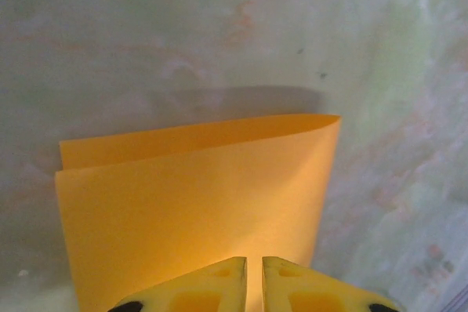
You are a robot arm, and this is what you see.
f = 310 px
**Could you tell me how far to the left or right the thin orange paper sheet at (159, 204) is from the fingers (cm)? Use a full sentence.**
To line the gripper up with the thin orange paper sheet at (159, 204), it needs to move 3 cm to the left.

